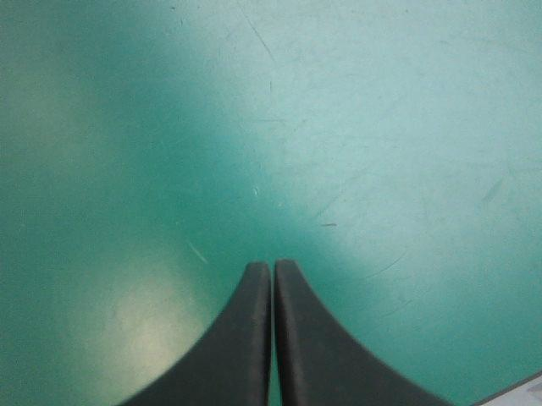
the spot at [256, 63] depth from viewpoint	28 cm
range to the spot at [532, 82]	26 cm
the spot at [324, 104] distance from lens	27 cm
